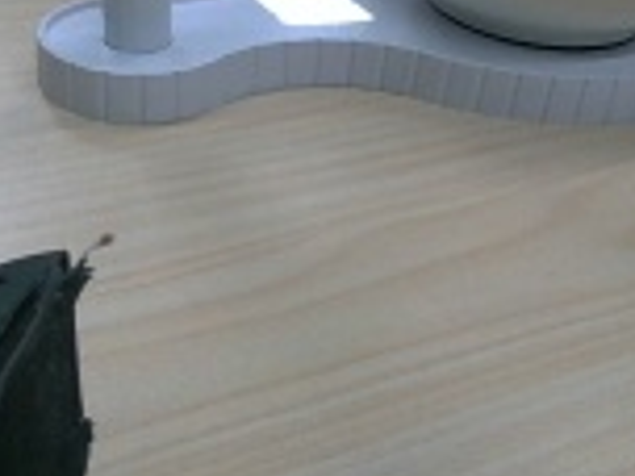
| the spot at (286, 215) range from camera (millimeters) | 228 |
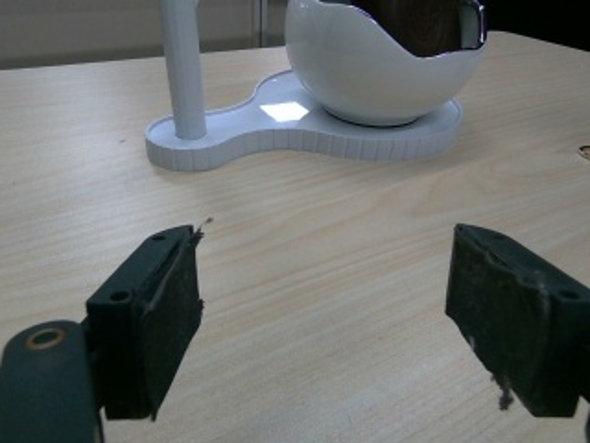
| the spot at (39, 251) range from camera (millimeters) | 185 |
